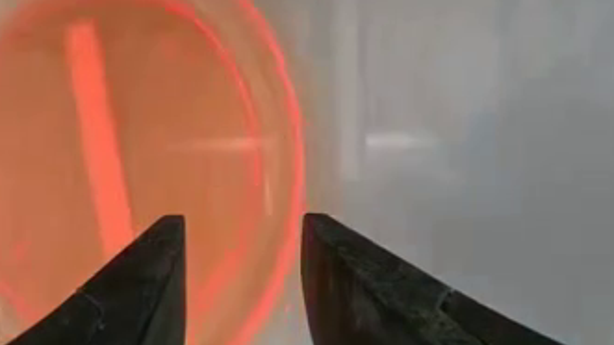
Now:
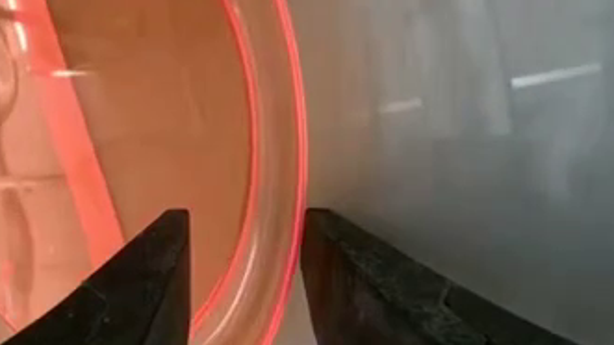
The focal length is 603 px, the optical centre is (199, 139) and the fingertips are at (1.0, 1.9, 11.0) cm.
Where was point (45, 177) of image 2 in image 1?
[69, 181]
